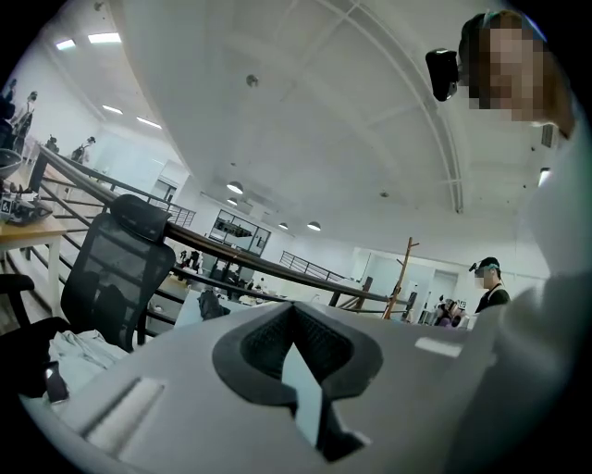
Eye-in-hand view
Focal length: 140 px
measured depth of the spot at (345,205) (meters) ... 4.9
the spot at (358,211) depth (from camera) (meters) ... 4.9
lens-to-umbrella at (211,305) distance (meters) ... 0.5
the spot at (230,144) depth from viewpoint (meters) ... 3.5
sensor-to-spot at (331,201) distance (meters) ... 4.9
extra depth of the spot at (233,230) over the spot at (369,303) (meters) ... 2.5
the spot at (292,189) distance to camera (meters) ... 5.1
